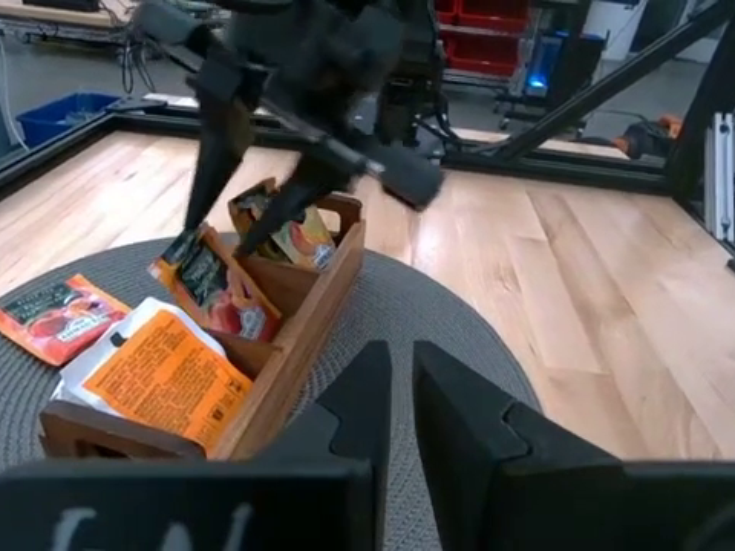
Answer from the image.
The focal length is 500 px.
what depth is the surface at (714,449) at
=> Approximately 29.4 cm.
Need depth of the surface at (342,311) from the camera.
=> Approximately 36.3 cm.
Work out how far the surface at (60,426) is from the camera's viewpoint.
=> Approximately 18.9 cm.
